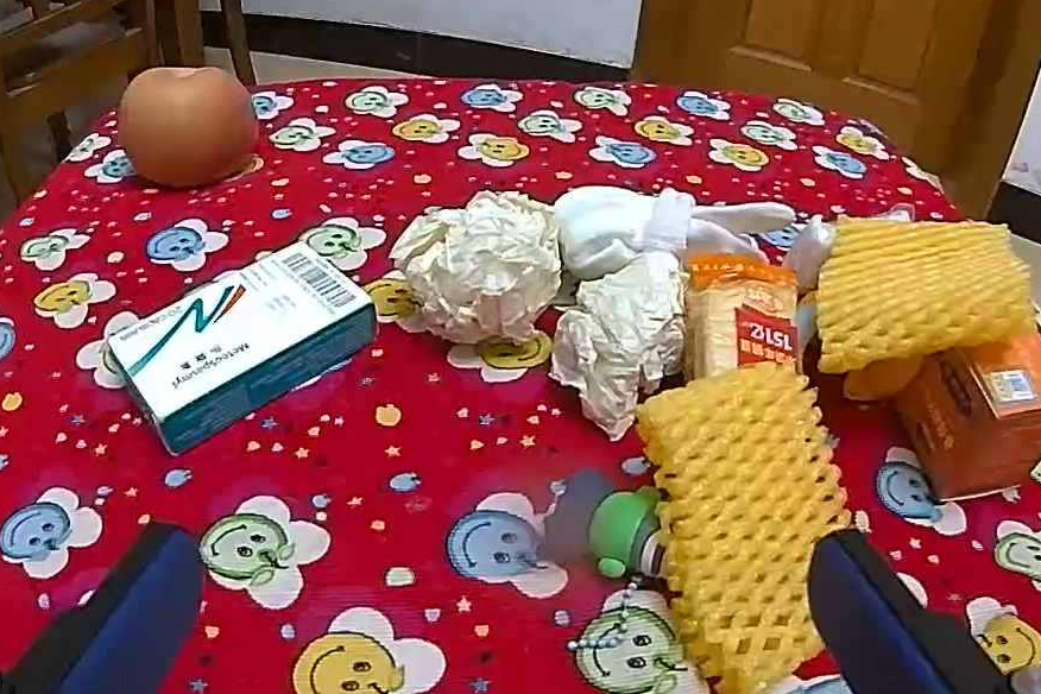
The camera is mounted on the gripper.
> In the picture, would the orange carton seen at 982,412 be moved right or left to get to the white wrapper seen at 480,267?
left
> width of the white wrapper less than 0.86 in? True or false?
false
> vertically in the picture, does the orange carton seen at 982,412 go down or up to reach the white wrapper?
up
